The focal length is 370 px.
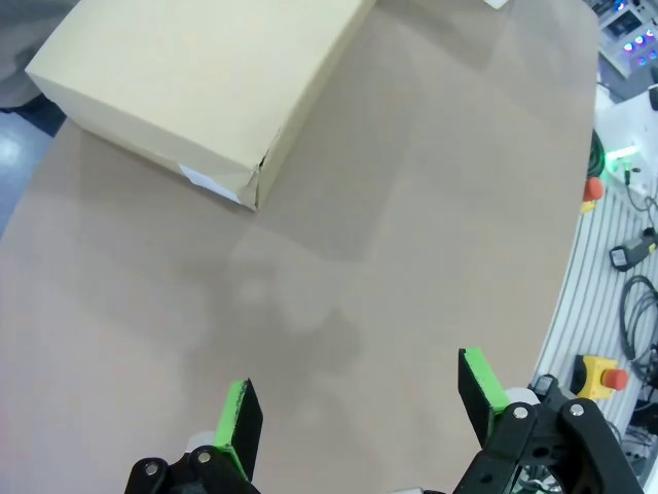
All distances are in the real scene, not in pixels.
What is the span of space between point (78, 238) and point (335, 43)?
0.289m

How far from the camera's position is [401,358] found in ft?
1.169

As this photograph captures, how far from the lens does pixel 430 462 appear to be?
35.1cm

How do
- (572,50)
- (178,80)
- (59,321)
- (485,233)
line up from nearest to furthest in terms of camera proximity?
(178,80), (59,321), (485,233), (572,50)

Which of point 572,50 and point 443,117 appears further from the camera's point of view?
point 572,50

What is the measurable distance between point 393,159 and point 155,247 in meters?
0.251

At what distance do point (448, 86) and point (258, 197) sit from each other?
0.902ft

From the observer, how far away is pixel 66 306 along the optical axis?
29.3cm

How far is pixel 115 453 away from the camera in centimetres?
28.6

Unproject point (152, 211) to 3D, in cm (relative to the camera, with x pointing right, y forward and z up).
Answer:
(-16.7, 32.1, 3.9)

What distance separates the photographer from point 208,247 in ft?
1.080

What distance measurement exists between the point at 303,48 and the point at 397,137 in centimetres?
16.8

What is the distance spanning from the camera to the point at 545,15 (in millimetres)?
474

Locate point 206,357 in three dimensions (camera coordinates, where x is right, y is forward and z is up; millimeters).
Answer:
(-114, 318, -95)

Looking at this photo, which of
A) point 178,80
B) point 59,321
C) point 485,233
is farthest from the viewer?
point 485,233

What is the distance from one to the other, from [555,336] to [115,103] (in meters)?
0.680

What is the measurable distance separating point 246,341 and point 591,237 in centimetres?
64.4

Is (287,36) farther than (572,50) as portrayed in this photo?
No

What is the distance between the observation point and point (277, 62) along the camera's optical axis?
9.28 inches

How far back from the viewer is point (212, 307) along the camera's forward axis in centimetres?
32.4

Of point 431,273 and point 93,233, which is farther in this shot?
point 431,273

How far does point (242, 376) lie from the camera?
12.72 inches

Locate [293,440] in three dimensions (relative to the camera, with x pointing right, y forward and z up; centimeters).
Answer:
(-3.6, 32.5, -17.9)
